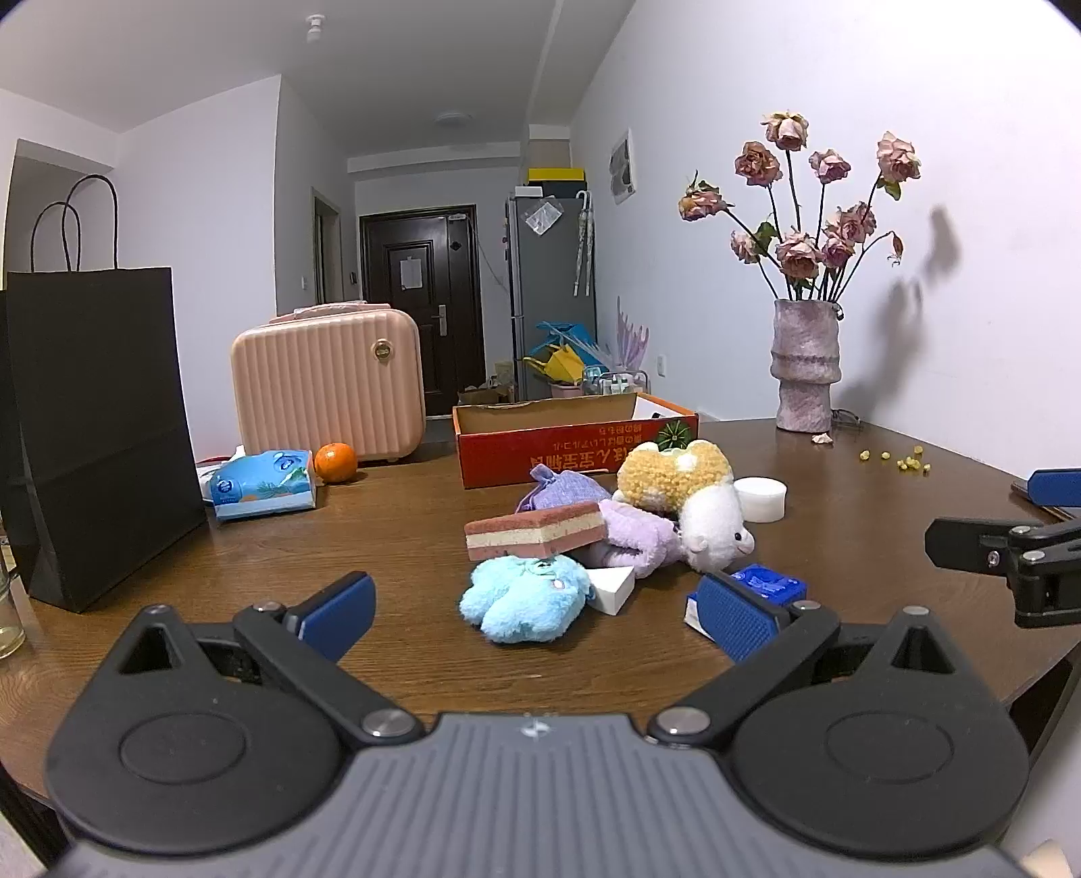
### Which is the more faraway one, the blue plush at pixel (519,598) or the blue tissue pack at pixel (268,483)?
The blue tissue pack.

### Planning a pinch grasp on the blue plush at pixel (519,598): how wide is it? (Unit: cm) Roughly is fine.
Approx. 9 cm.

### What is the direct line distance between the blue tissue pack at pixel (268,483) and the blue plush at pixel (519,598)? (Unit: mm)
Approx. 388 mm.

